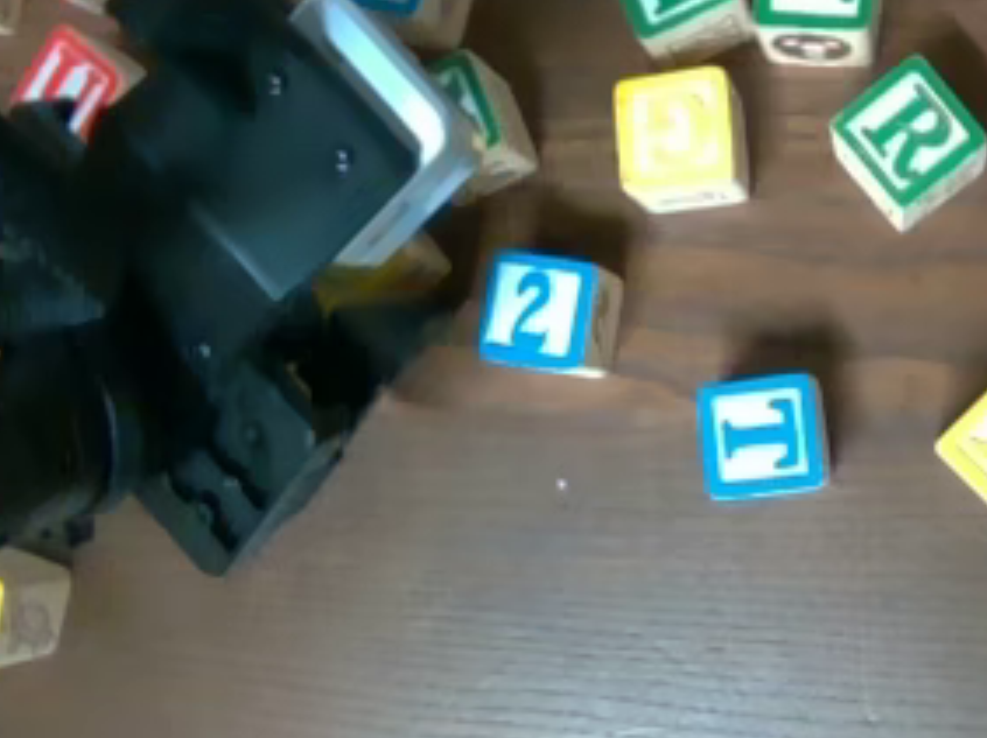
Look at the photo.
<question>When shrinking the frame from the left edge only, which survives the crop longest, the wooden block located at x=904, y=134 or the yellow-faced wooden cube located at x=680, y=117?</question>
<answer>The wooden block</answer>
<question>If we want the wooden block located at x=904, y=134 and the yellow-faced wooden cube located at x=680, y=117 less likely to touch, which way should the wooden block located at x=904, y=134 be nudged sideways in the picture, right or left?</question>
<answer>Right</answer>
